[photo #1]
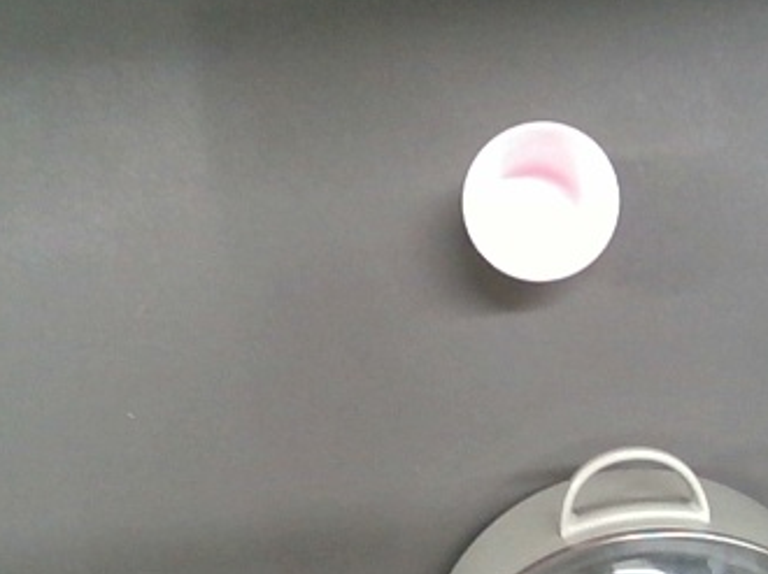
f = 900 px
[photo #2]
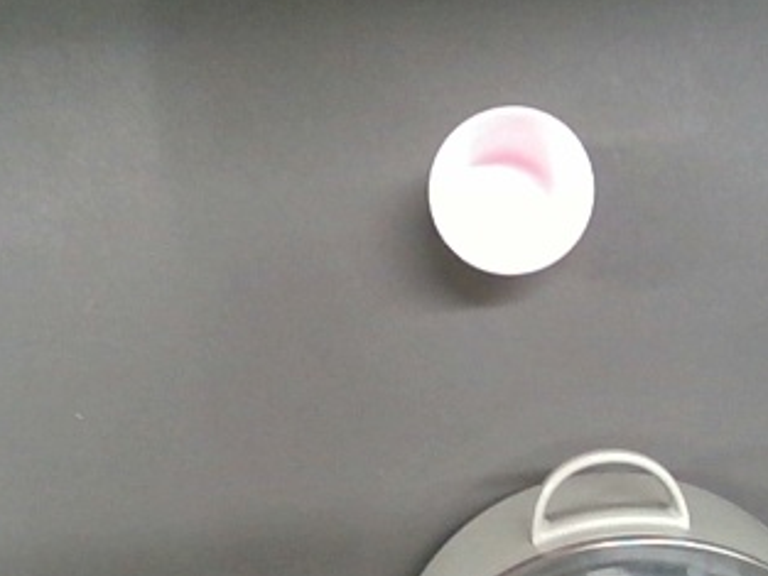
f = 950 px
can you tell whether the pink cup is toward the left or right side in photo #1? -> Right
